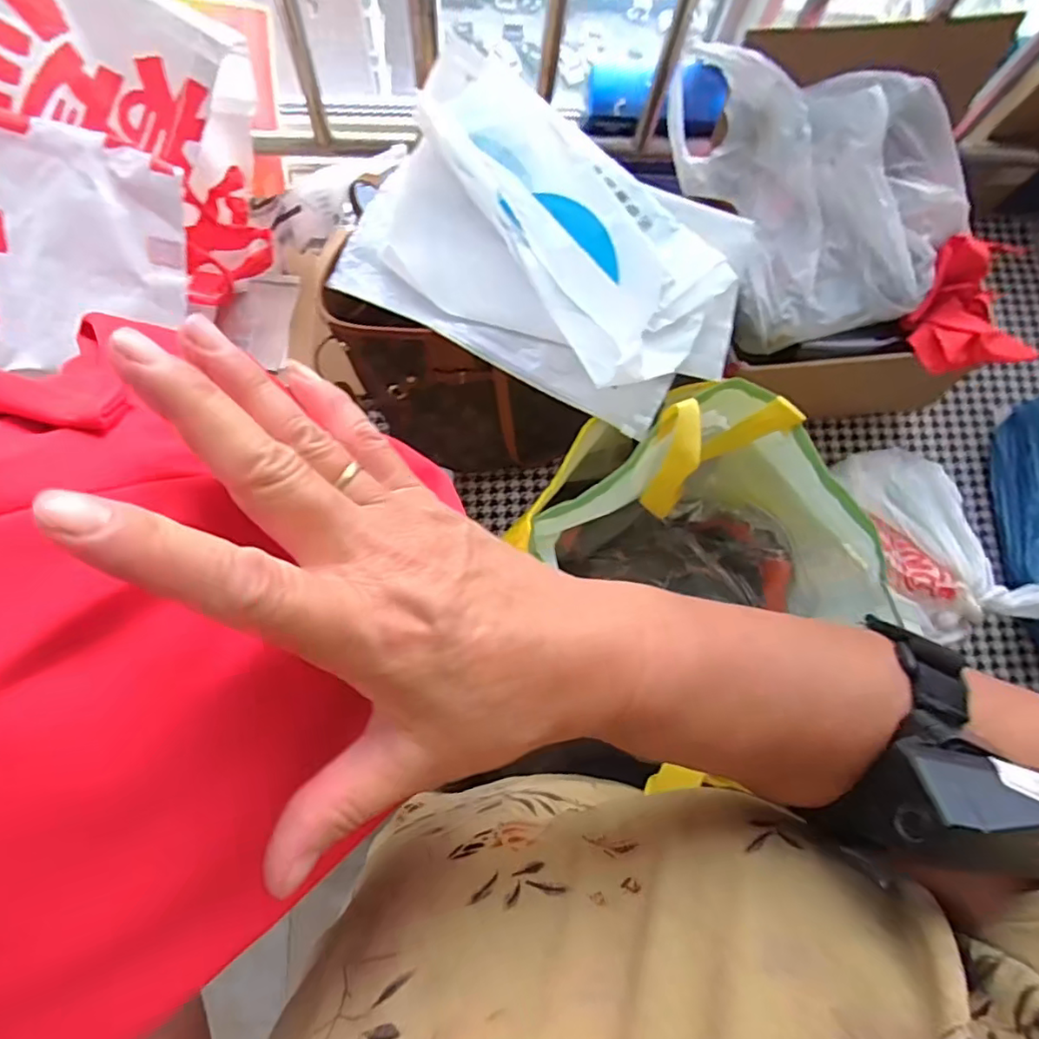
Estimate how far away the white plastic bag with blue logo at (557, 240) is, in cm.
49.0
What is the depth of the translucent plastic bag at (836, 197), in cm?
58.4
